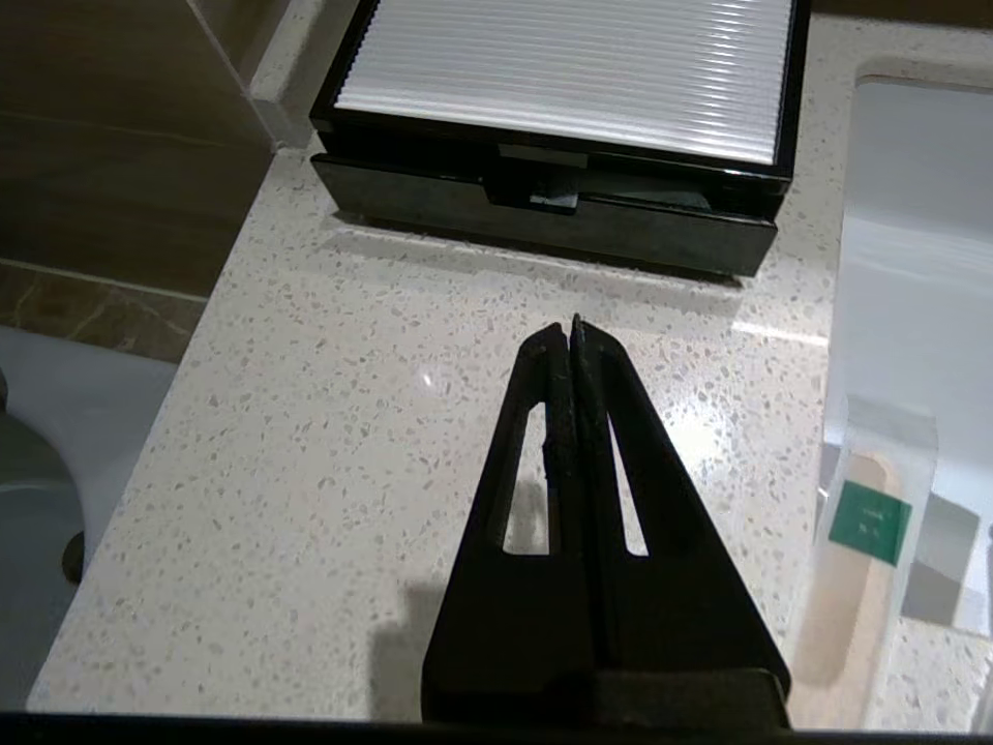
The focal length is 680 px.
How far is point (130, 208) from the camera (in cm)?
52.1
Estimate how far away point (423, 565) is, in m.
0.30
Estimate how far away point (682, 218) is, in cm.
29.2
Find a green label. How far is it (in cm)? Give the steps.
Pixel: (869, 526)
Edge pixels: (860, 550), (881, 493)
Span in the image = √((881 − 860)² + (550 − 493)²) = 61 px
Actual span ≈ 2.7 cm
Distance = focal length × actual span / span in the image = 680 × 2.7 / 61 = 30.1 cm
